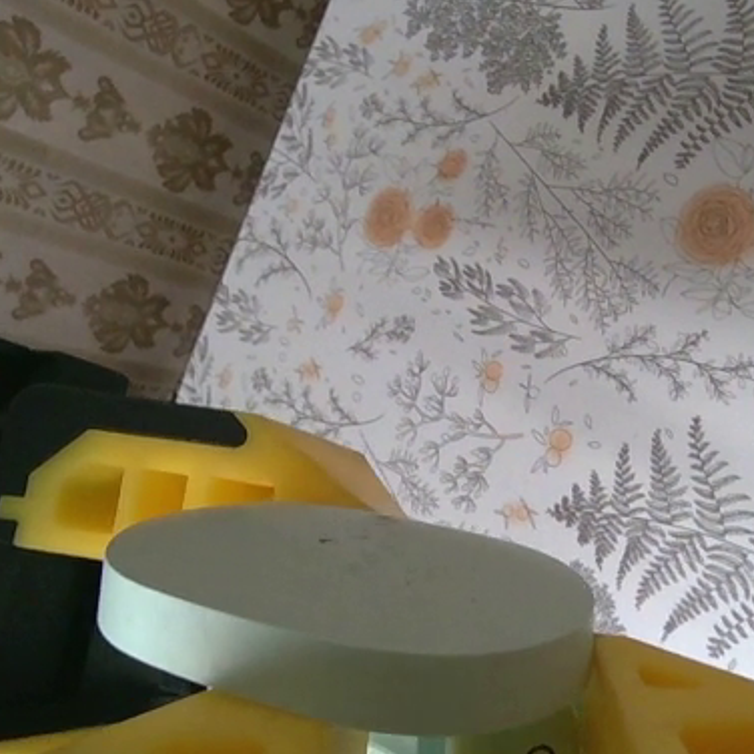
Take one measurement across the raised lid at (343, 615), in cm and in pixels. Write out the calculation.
Physical size ≈ 5.3 cm
Edges: (106, 564), (586, 668)
Apparent size = sqrt((586 - 106)^2 + (668 - 564)^2) = 491 px
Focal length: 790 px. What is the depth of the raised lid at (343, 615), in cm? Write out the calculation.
Depth = focal length * physical size / apparent size = 790 * 5.3 / 491 = 8.5 cm
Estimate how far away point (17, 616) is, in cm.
14.4
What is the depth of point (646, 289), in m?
0.388
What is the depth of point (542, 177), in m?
0.438
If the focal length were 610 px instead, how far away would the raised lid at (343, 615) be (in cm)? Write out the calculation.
Depth = focal length * physical size / apparent size = 610 * 5.3 / 491 = 6.6 cm
